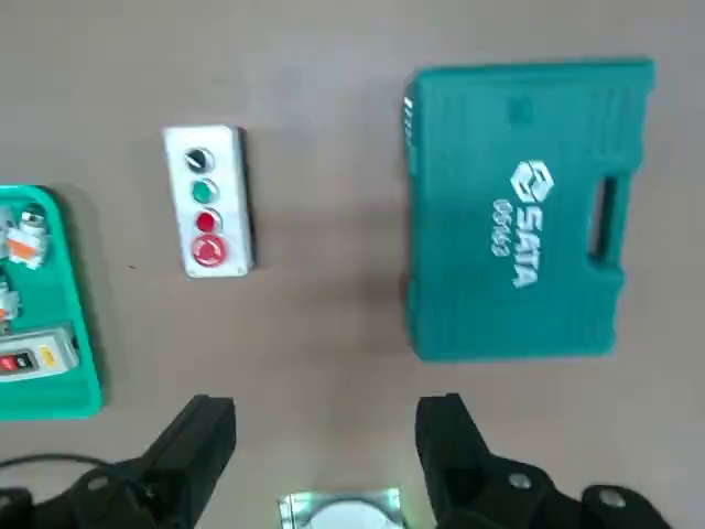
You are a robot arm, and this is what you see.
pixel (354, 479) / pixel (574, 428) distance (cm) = 35.4
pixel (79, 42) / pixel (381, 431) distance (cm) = 64.8
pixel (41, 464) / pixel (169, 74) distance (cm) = 62.9
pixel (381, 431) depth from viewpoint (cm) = 65.4
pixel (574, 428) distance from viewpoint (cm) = 65.3
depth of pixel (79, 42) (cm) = 49.2
